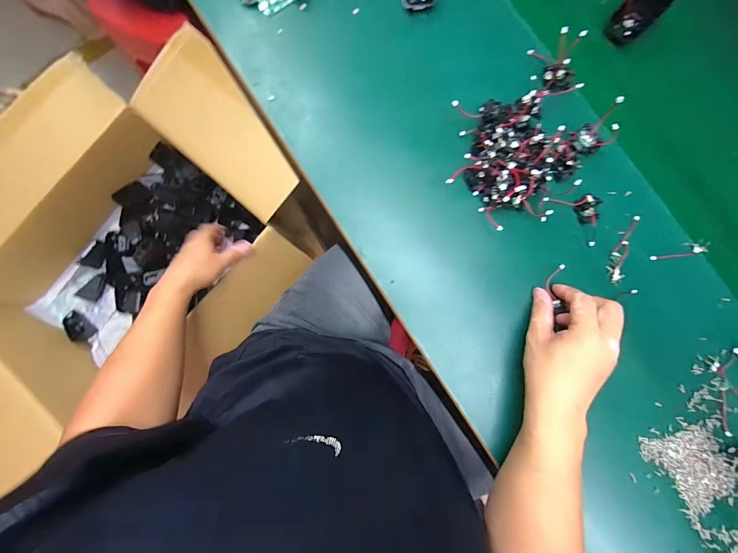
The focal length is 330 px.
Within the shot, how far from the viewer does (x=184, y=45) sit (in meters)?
0.564

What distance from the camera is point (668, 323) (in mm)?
398

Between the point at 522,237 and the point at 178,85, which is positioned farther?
the point at 178,85

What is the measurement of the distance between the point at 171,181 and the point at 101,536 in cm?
68.9

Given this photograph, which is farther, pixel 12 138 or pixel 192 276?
pixel 12 138

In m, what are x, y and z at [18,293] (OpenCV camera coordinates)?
(-0.695, 0.033, 0.645)

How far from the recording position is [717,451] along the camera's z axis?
381 mm

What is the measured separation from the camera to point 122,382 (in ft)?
1.215

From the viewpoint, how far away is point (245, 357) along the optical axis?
48.9 cm

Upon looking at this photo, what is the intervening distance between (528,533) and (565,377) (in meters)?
0.165

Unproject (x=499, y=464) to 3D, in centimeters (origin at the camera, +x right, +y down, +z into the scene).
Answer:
(15.5, 22.3, 38.7)

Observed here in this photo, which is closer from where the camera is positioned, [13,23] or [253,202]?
[253,202]

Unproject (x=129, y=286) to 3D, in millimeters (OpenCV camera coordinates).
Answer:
(-536, 23, 729)

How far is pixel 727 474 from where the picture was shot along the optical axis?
0.379 m

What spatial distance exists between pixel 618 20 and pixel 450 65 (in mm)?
207

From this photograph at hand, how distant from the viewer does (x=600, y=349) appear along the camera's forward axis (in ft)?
1.084

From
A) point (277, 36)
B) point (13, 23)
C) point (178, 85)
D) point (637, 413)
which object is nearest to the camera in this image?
point (637, 413)

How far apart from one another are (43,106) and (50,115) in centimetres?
1.6

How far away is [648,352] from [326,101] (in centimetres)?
52.3

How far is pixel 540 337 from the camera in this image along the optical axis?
36.3 cm

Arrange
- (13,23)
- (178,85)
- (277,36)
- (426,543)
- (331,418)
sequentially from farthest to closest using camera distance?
1. (13,23)
2. (178,85)
3. (277,36)
4. (331,418)
5. (426,543)

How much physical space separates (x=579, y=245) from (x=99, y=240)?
0.942 m

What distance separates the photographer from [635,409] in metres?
0.398
